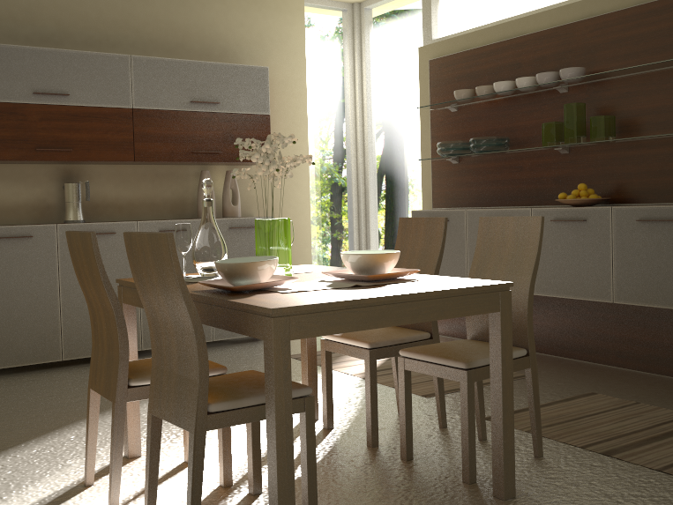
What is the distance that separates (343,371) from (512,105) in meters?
2.27

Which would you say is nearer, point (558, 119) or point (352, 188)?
point (558, 119)

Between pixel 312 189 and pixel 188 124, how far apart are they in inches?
61.3

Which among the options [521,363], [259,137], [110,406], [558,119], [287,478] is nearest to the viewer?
[287,478]

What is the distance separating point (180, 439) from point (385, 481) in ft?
3.72

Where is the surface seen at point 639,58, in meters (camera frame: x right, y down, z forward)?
(1.85, -1.18, 4.75)

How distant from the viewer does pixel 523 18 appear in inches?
218

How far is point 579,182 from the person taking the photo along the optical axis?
518 cm

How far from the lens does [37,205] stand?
573 centimetres

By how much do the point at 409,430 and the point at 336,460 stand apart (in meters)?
0.34

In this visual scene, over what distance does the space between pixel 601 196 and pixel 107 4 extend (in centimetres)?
391

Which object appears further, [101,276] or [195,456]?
[101,276]

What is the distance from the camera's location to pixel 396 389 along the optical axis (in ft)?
13.3

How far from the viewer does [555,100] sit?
17.4ft

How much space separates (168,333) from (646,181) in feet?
11.0

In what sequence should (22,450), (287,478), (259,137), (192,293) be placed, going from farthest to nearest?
(259,137), (22,450), (192,293), (287,478)

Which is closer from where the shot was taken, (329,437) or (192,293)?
(192,293)

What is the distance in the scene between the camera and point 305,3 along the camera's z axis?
705 cm

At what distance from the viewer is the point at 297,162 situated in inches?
125

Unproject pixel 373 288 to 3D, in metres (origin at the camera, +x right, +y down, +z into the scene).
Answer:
(0.13, 0.13, 2.75)

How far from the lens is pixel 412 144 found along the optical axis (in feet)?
22.4

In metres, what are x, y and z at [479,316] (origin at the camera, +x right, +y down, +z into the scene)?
(0.63, 0.28, 3.45)

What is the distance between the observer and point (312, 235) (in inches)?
283
